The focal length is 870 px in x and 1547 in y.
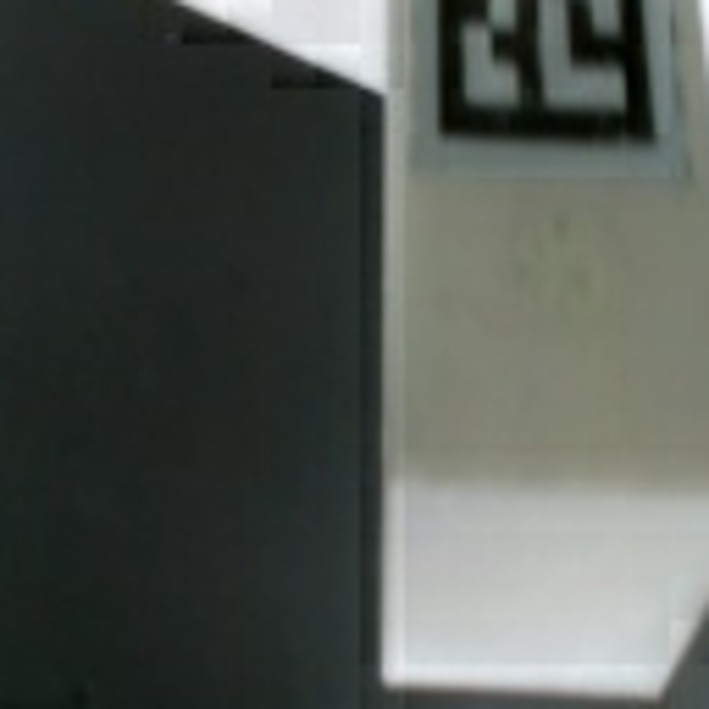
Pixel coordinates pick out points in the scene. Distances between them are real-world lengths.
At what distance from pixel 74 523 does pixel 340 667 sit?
9.8cm

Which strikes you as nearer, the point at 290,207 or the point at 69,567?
the point at 290,207

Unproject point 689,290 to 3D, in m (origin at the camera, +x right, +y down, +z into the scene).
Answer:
(0.029, -0.003, 0.074)

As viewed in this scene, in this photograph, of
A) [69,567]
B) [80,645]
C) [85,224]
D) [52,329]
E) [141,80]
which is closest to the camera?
[141,80]

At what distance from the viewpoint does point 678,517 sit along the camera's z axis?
0.071 meters

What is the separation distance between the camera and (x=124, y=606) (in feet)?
1.043

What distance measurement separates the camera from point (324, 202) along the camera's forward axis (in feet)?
0.698

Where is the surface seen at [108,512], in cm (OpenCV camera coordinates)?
(-7.9, 2.8, 28.9)

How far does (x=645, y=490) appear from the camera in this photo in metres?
0.070

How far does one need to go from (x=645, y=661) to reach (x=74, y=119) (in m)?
0.160

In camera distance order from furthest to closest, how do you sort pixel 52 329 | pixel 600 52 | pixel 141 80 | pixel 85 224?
pixel 52 329 > pixel 85 224 > pixel 141 80 > pixel 600 52

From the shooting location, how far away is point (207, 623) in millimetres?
320

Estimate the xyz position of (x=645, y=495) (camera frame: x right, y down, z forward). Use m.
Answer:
(0.024, 0.007, 0.070)

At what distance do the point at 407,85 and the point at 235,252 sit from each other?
0.147 m

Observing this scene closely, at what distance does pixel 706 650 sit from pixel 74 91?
228 millimetres

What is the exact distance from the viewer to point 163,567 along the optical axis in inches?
11.95

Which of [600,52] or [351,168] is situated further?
[351,168]

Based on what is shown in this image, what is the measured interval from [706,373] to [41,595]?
0.288 metres

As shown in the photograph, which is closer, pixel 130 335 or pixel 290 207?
pixel 290 207

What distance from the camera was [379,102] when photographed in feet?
0.643

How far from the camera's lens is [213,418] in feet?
0.850

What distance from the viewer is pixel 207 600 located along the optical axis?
12.27 inches

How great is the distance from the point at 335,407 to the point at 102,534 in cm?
9.2
